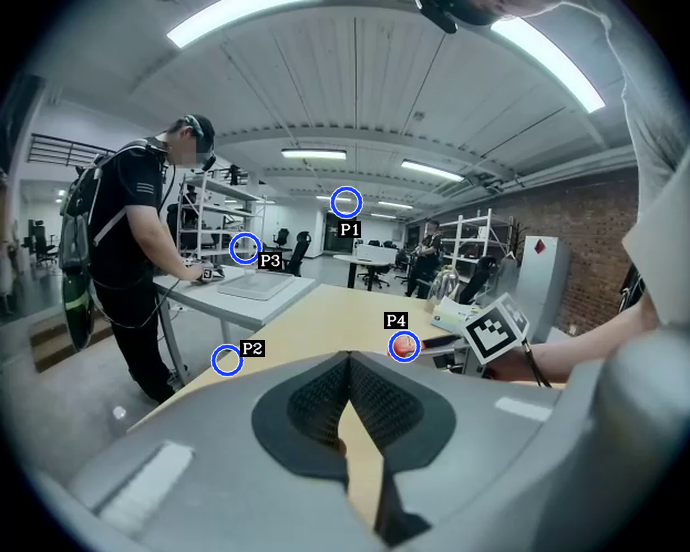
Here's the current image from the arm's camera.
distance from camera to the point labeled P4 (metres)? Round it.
0.3 m
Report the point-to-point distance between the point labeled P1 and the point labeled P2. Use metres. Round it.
5.2 m
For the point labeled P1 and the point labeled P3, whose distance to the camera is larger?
the point labeled P1
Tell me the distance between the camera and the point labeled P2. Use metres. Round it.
0.3 m
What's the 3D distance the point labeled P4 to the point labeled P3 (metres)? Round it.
4.5 m
